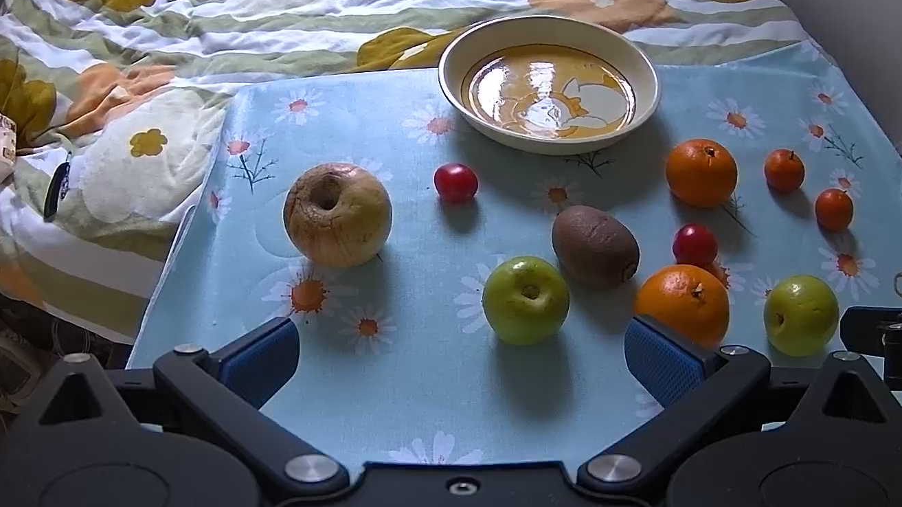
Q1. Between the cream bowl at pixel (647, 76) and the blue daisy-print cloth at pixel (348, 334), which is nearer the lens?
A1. the blue daisy-print cloth

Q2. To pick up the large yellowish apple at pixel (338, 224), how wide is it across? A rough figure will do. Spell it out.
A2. seven centimetres

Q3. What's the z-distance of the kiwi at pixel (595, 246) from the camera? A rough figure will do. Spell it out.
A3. thirty-two centimetres

